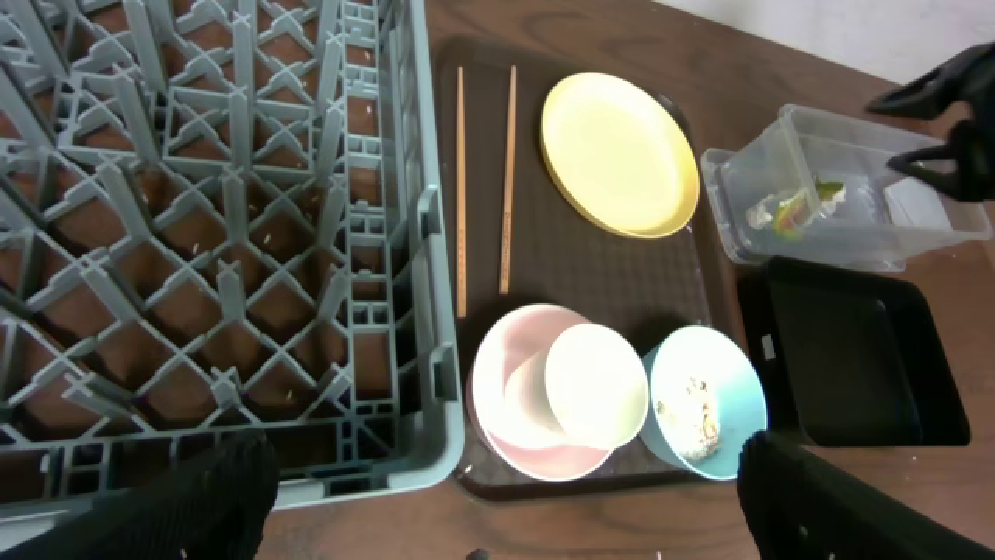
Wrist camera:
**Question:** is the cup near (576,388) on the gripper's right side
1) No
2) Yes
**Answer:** 2)

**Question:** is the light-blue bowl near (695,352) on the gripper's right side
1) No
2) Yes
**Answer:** 2)

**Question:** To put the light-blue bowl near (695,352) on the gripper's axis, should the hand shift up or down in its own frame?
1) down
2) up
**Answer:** 1)

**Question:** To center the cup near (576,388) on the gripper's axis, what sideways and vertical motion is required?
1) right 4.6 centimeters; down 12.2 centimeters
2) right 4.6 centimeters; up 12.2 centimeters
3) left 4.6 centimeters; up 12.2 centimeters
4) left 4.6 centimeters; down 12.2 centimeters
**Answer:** 1)

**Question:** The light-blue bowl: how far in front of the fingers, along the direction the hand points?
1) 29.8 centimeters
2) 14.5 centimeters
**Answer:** 1)

